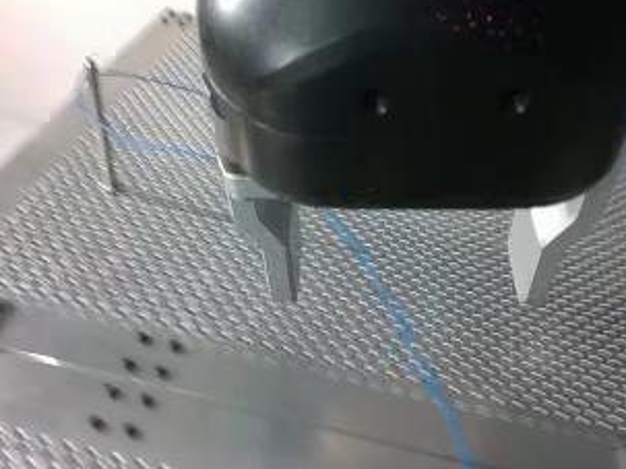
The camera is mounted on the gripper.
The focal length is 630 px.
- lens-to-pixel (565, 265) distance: 71.6 cm.
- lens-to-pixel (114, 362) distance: 57.1 cm.
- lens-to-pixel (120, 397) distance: 54.4 cm.
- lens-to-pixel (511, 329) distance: 63.5 cm.
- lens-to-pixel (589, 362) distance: 60.9 cm.
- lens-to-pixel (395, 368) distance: 58.7 cm.
